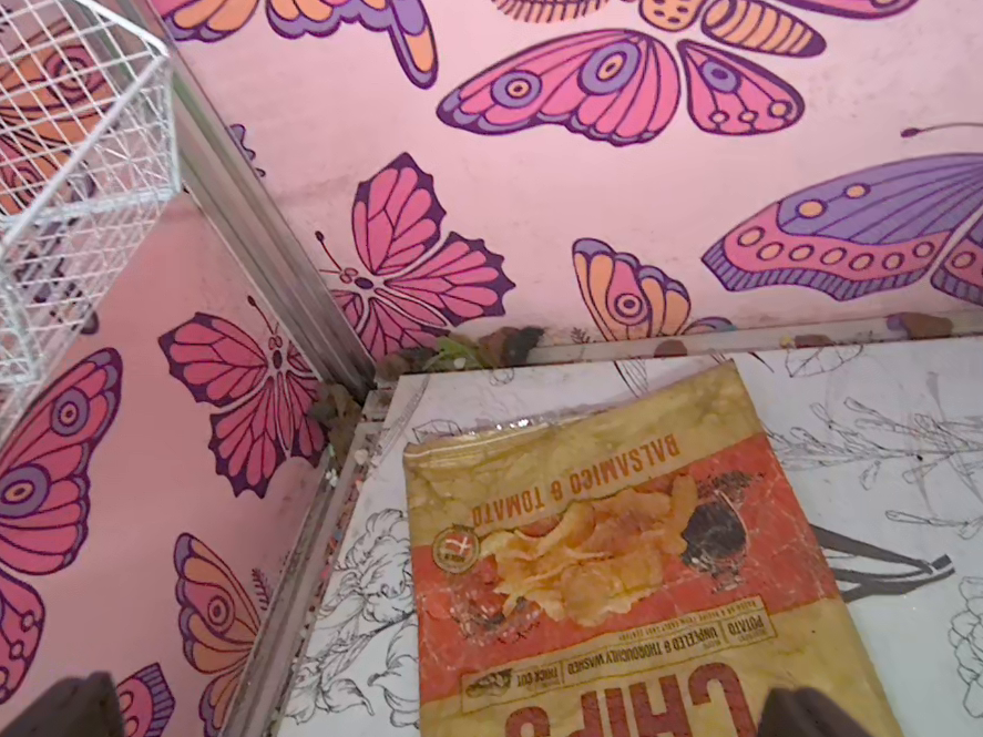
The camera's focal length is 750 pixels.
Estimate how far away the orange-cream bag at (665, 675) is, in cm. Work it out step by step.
Actual span ≈ 21.1 cm
Endpoints: (420, 688), (869, 665)
Span in pixels = sqrt((869 - 420)^2 + (688 - 665)^2) = 450 px
Depth = focal length * actual span / span in pixels = 750 * 21.1 / 450 = 35.2 cm
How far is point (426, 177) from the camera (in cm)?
49.9
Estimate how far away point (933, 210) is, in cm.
41.1
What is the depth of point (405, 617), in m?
0.439
